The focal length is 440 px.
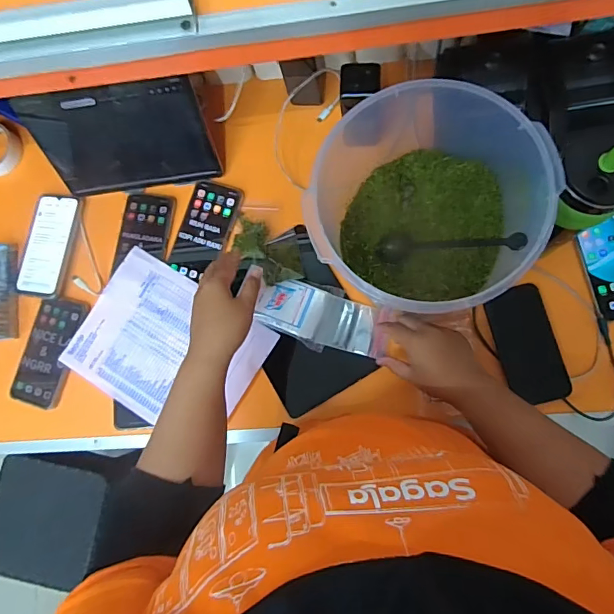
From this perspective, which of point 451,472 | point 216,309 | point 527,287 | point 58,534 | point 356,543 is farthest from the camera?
point 58,534

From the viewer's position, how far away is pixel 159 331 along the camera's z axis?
0.698 meters

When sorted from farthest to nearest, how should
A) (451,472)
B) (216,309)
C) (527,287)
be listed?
(527,287) > (216,309) > (451,472)

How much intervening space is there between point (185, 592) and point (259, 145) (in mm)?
633

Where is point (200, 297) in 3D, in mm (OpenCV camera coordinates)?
(-124, -10, 530)

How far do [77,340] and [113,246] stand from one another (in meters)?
0.157

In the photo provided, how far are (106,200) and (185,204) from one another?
0.437 ft

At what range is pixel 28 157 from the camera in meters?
0.807

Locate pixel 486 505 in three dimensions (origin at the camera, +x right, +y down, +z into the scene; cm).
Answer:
(11.5, 12.6, 27.4)

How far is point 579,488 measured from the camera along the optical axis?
1.353 feet

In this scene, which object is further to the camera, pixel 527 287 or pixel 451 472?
pixel 527 287

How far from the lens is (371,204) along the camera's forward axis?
625mm

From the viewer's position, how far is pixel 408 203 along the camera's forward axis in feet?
1.939

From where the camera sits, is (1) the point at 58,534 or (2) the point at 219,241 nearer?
(2) the point at 219,241

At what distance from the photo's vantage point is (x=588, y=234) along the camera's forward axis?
0.622 metres

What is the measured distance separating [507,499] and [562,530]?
35 mm

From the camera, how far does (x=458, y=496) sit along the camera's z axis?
28.1 centimetres

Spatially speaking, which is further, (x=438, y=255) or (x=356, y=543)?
(x=438, y=255)

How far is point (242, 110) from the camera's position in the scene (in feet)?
2.390

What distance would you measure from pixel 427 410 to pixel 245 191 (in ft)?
1.441

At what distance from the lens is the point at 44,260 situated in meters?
0.740

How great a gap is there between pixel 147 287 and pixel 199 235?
11.4 cm

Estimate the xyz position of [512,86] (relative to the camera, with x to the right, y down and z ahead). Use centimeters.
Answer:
(27.7, -29.6, 59.1)
